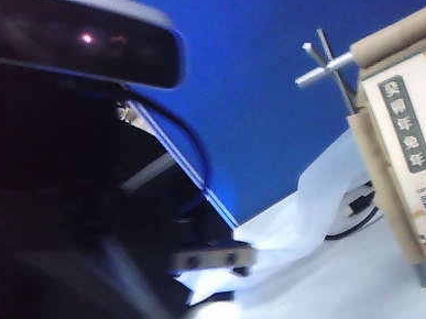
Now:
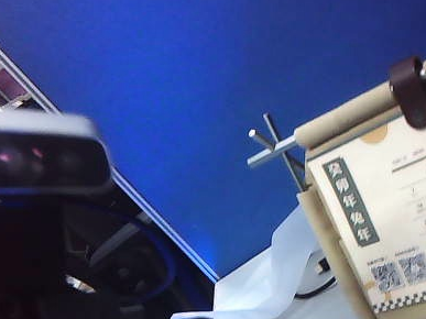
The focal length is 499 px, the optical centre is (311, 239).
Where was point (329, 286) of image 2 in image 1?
[362, 226]
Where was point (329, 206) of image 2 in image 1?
[381, 129]
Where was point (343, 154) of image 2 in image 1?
[403, 72]
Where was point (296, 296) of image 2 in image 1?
[327, 237]
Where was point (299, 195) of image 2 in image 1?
[350, 117]
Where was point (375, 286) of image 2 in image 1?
[424, 215]
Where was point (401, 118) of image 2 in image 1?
out of view
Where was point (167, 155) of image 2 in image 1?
[194, 90]
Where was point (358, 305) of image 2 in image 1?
[403, 235]
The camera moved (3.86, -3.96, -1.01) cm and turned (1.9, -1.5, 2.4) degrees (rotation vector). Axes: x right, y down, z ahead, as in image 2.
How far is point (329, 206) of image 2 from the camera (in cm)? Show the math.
In image 1: (381, 129)
Lens distortion: small
With the camera's turn undone = (381, 129) rotated by (-1.9, 1.5, -2.4) degrees = (390, 143)
Parallax in y = 143 - 206 = -63 px
Pixels from centre = 143 - 239 = -96 px
Depth = (focal length * move down - pixels from centre * move ahead) / parallax = (499 * (-3.96) - (-96) * (-1.01)) / (-63) = (-1976.04 - 96.96) / (-63) = -2073 / (-63) = 32.9 cm
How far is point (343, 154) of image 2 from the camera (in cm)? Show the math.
In image 1: (403, 72)
Lens distortion: small
With the camera's turn undone = (403, 72) rotated by (-1.9, 1.5, -2.4) degrees = (409, 85)
Parallax in y = 85 - 154 = -69 px
Pixels from centre = 85 - 239 = -154 px
Depth = (focal length * move down - pixels from centre * move ahead) / parallax = (499 * (-3.96) - (-154) * (-1.01)) / (-69) = (-1976.04 - 155.54) / (-69) = -2131.58 / (-69) = 30.9 cm
